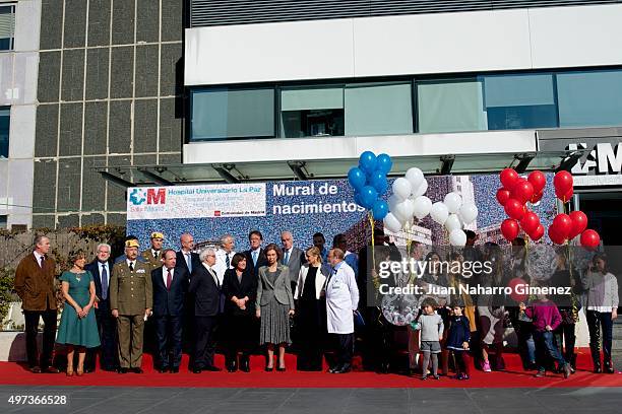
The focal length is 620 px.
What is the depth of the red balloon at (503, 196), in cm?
985.9
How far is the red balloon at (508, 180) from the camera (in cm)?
965.6
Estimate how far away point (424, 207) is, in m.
9.648
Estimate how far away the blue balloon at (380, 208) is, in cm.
967.2
